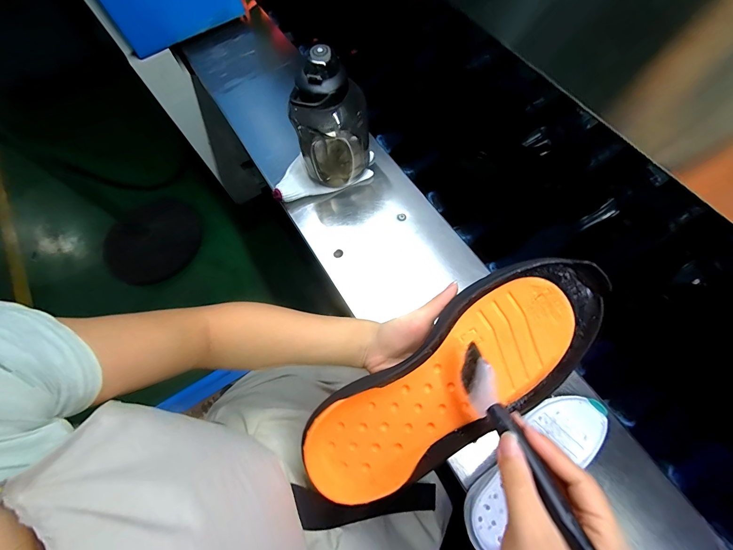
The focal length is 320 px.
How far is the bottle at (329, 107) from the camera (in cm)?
54.0
